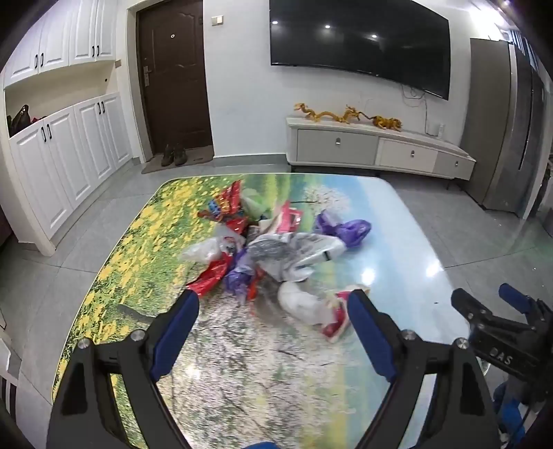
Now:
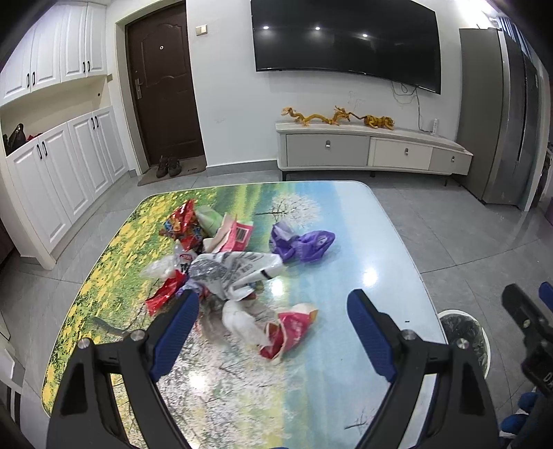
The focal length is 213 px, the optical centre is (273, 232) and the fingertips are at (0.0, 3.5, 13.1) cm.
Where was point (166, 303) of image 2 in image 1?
[215, 287]
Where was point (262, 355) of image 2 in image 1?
[324, 333]
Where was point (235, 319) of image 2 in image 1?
[298, 299]
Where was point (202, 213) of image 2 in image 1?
[246, 197]
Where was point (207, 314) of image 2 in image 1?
[266, 296]
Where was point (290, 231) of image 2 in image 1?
[337, 218]
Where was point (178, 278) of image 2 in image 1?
[226, 261]
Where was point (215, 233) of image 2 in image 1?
[262, 217]
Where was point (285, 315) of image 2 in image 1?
[343, 294]
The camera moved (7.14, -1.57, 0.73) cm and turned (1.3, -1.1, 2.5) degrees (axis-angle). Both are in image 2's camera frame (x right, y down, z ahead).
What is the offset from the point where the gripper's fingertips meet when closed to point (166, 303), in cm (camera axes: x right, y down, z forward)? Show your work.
Match in image 1: (215, 287)
Lens distortion: too large to triangulate
Depth ≈ 23.4 cm
Right of the camera ≈ -13.6 cm
Down from the camera ≈ 9.0 cm
Offset = (right, down, depth) − fingertips = (-13.6, 9.0, 23.4) − (0.0, 3.5, 13.1) = (-13.6, 5.5, 10.3) cm
Would the fingertips close on that exact spot? no
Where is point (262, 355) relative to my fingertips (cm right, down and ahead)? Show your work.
Match in image 1: (324, 333)
Lens distortion: too large to triangulate
Depth ≈ 18.5 cm
Right of the camera ≈ -1.1 cm
Down from the camera ≈ 12.1 cm
Offset = (right, down, depth) − fingertips = (-1.1, 12.1, 18.5) − (0.0, 3.5, 13.1) = (-1.1, 8.6, 5.4) cm
Would the fingertips close on that exact spot? no
